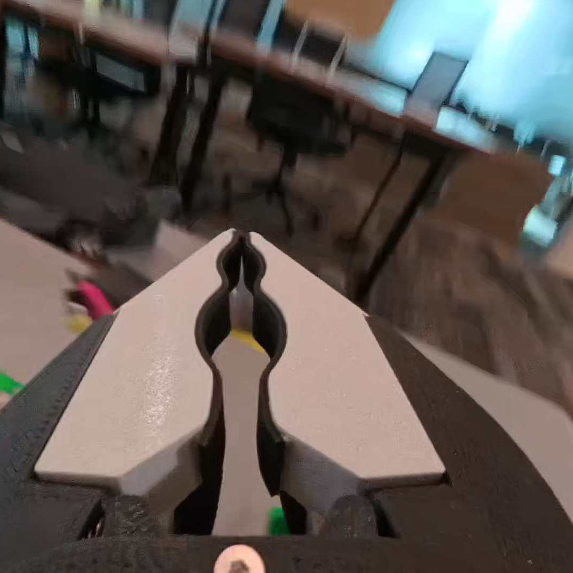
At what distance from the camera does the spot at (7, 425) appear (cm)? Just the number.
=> 6.8
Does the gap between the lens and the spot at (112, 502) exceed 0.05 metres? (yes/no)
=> yes
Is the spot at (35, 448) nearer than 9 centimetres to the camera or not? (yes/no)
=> yes
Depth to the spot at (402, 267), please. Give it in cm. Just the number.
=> 274.2
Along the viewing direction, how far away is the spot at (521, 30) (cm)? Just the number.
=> 322.6
